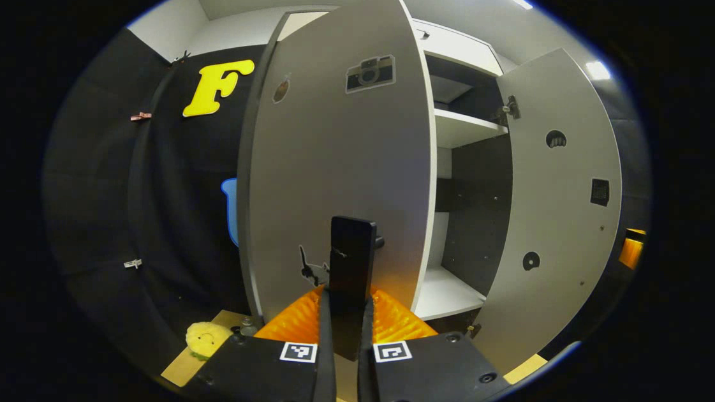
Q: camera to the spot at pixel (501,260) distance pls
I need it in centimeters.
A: About 34.3cm.
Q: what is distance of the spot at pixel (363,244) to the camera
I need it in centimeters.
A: About 11.1cm.
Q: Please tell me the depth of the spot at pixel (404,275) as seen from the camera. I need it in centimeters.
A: About 13.6cm.
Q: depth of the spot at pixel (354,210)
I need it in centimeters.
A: About 15.6cm.
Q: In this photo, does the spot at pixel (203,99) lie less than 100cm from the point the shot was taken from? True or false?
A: True.
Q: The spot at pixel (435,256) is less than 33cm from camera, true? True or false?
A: False.
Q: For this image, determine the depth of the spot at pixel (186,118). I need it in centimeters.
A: About 53.8cm.
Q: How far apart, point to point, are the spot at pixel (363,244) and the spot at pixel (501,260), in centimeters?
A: About 40.4cm.
